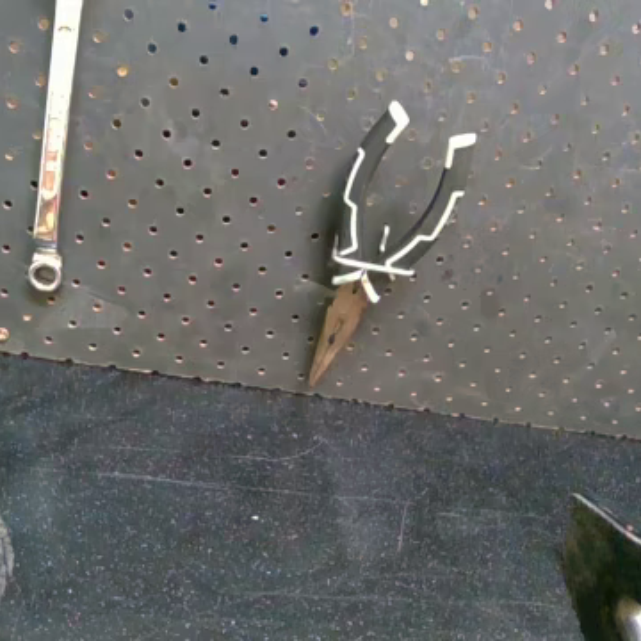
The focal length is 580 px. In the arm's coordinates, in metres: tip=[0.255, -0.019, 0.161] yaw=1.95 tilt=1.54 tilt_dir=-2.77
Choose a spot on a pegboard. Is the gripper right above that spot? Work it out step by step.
Pegboard: pixel (620, 305)
Where the gripper would land: below the image
Offset right in the image ~ 0.224 m
Offset up in the image ~ 0.276 m
Image right, in the arm's axes = (cos(yaw), sin(yaw)) = (cos(1.95), sin(1.95)) = (-0.370, 0.929)
Image up, in the arm's axes = (-sin(yaw), cos(yaw)) = (-0.929, -0.370)
Move = offset right * image right + offset up * image up = 0.224 * (-0.370, 0.929) + 0.276 * (-0.929, -0.370) = (-0.339, 0.106) m
Target = tip + move = (0.255, -0.019) + (-0.339, 0.106) = (-0.084, 0.087) m
Length of the move = sqrt((-0.339)**2 + 0.106**2) = 0.355 m
Lined up (within 0.02 m)? 0.355 >= 0.02, so no
